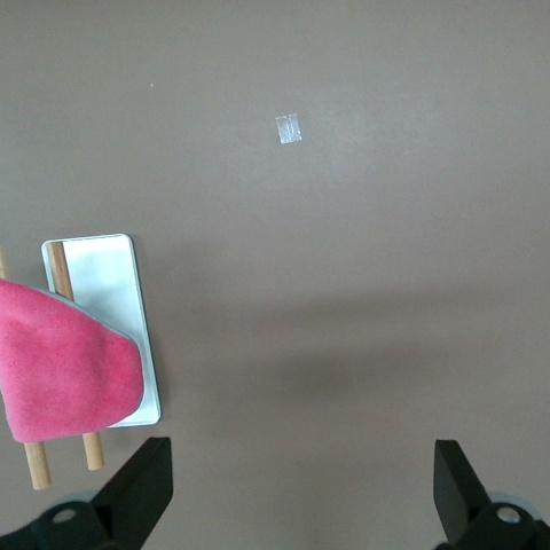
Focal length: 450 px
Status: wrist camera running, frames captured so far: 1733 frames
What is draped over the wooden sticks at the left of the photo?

A pink cloth is draped over the wooden sticks.

Is the cloth at [60, 366] leftward or rightward of the gripper?

left

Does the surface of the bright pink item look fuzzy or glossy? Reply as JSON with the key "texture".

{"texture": "fuzzy"}

how far is the cloth at [60, 366] in front of gripper along the direction its pointing
No need to be exact. Spell it out.

twenty-five centimetres

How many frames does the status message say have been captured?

1733 frames

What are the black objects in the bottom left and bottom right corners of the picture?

They are the two fingers of the gripper.

